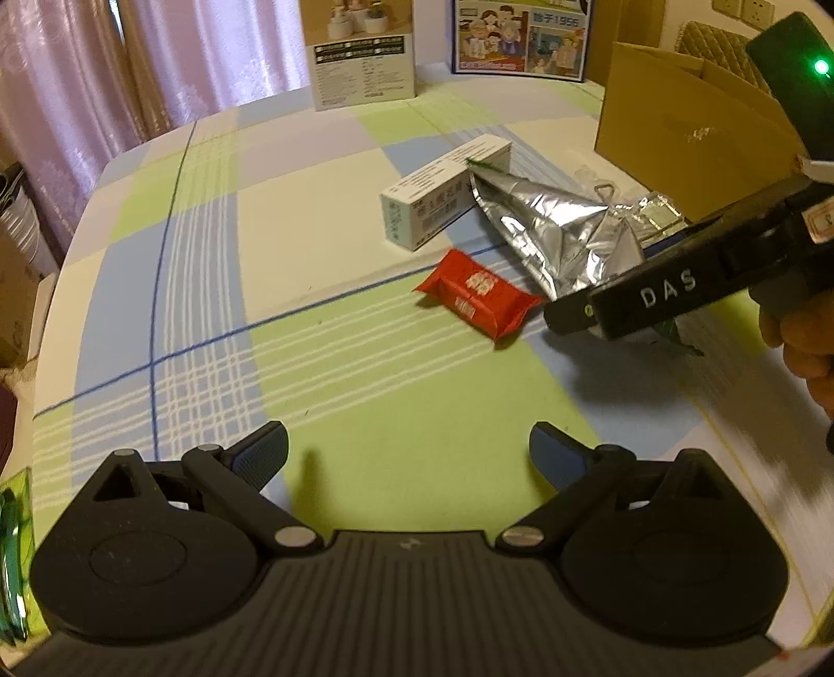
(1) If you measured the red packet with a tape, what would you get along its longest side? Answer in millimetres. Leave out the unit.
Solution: 56
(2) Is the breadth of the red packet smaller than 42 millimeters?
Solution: Yes.
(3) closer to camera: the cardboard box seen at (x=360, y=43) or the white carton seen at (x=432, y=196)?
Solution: white carton
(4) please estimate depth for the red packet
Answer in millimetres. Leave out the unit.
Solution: 210
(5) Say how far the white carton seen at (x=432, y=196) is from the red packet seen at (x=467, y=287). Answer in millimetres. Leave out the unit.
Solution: 72
